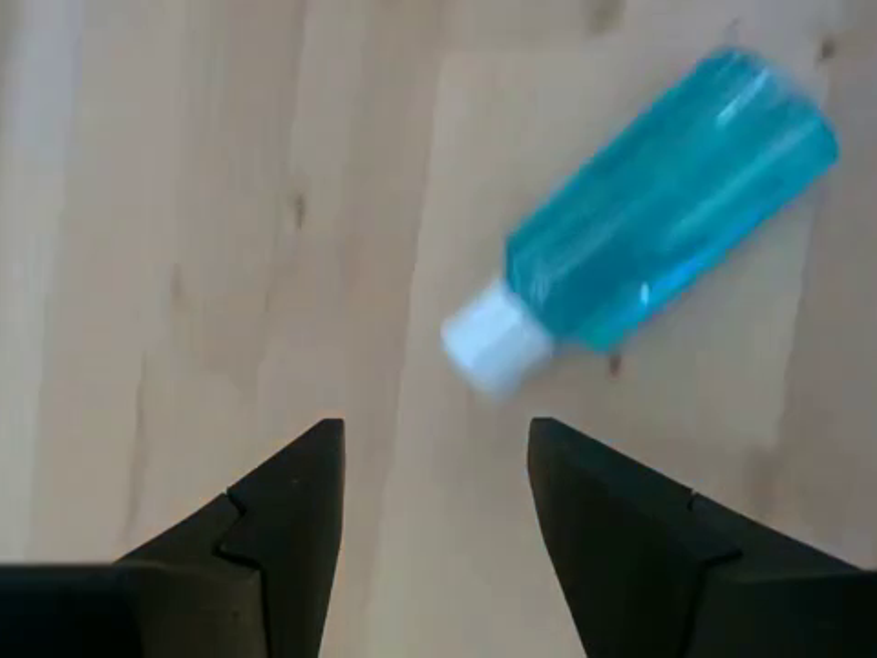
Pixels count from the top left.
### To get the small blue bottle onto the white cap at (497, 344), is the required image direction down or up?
down

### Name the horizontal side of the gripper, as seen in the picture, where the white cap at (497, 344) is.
right

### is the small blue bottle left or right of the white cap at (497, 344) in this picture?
right

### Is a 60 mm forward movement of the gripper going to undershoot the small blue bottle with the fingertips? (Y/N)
N

